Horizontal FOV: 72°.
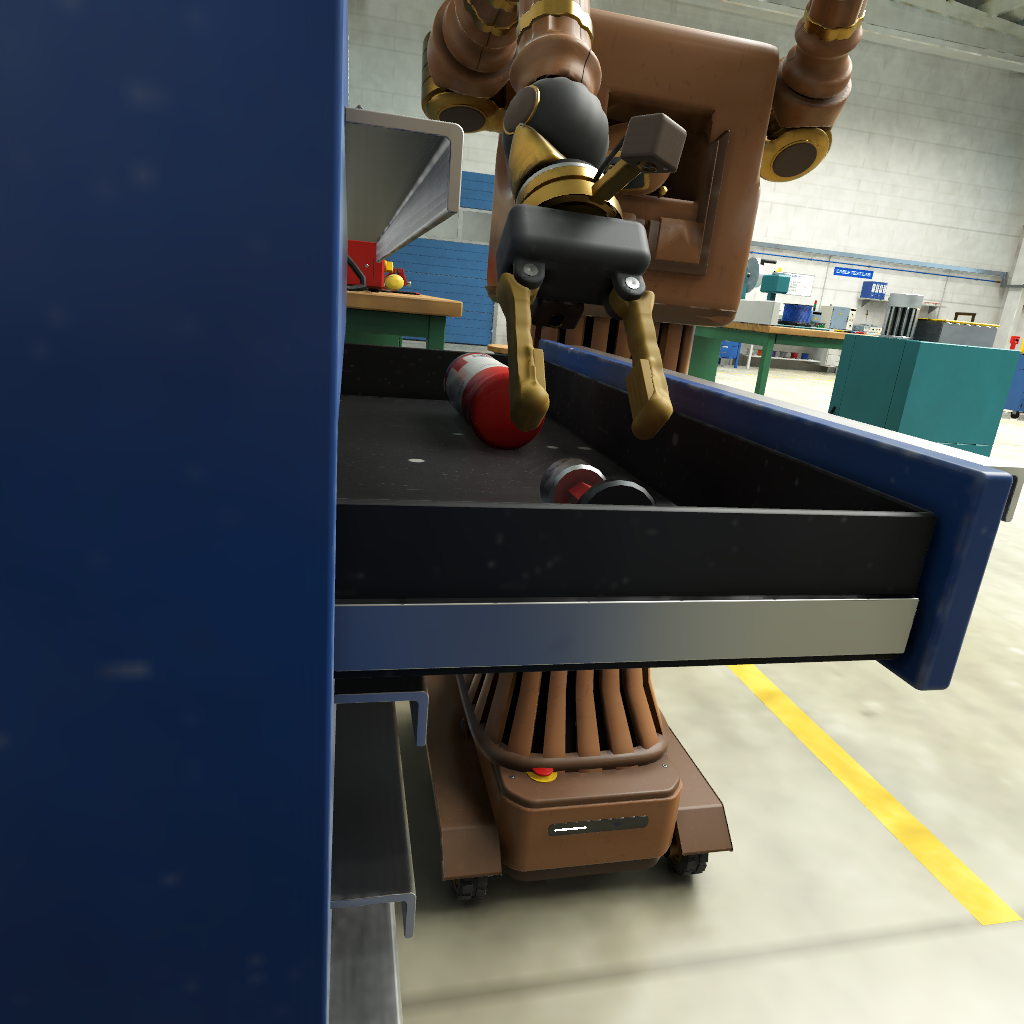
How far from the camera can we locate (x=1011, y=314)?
564.21 inches

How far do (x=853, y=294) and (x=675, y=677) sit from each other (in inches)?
572.18

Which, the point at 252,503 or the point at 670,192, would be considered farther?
the point at 670,192

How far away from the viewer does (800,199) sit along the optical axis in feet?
42.980

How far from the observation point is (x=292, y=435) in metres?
0.171

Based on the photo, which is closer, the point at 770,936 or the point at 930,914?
the point at 770,936

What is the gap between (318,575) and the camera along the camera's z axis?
183 millimetres

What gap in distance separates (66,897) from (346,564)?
0.119 m

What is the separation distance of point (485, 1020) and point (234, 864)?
0.879 meters

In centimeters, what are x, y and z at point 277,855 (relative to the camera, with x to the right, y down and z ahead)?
(-6.9, 10.2, 20.7)

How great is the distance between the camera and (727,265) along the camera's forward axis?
0.961 meters

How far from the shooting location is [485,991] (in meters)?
0.929

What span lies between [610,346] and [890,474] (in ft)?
2.433

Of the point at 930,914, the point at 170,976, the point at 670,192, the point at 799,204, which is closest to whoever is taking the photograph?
the point at 170,976

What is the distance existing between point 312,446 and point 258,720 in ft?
0.258

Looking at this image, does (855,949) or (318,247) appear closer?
(318,247)

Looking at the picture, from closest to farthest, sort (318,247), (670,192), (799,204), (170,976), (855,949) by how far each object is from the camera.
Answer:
1. (318,247)
2. (170,976)
3. (670,192)
4. (855,949)
5. (799,204)

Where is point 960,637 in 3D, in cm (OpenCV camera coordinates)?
(17.5, 4.9, 27.2)

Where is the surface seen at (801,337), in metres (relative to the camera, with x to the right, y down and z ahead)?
(1.721, -1.038, 4.153)

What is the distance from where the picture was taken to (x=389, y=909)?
1.264 feet

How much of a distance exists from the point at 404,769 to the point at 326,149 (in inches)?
52.36

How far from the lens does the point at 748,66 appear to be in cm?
88.3

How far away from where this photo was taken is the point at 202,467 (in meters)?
0.168
